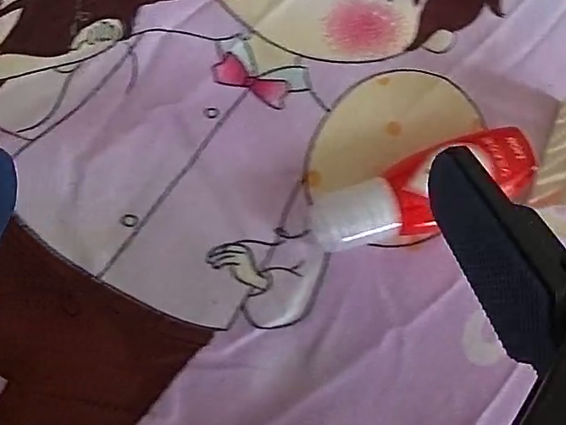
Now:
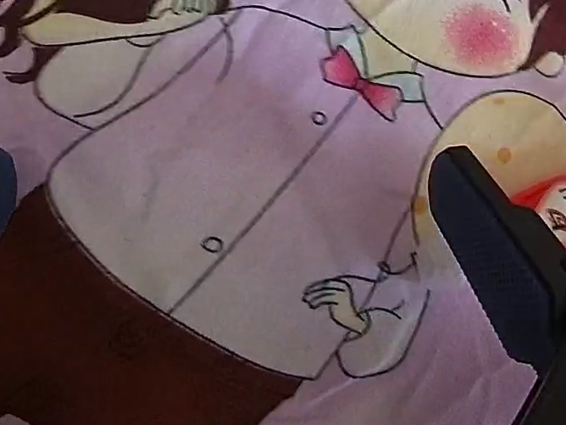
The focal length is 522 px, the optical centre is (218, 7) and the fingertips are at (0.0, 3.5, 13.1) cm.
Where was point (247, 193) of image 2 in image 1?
[155, 178]
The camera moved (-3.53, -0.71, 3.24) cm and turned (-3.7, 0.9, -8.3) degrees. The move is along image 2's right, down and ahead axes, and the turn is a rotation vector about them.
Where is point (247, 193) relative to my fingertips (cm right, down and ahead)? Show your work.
Same point in image 1: (155, 178)
Lens distortion: small
Corrected for the turn = (155, 178) rotated by (3.7, -0.9, 8.3) degrees = (127, 131)
Parallax in x = 127 - 247 = -120 px
Pixels from centre = 127 - 218 = -91 px
Depth = (focal length * move right - pixels from centre * move ahead) / parallax = (522 * (-3.53) - (-91) * 3.24) / (-120) = (-1842.66 - (-294.84)) / (-120) = -1547.82 / (-120) = 12.9 cm
Right of the camera ≈ 0.7 cm
Down from the camera ≈ 4.8 cm
From the fingertips = (right, down, depth) - fingertips = (0.7, 4.8, 12.9) - (0.0, 3.5, 13.1) = (0.7, 1.3, -0.2) cm
If I closed now, would that point be between the fingertips? maybe
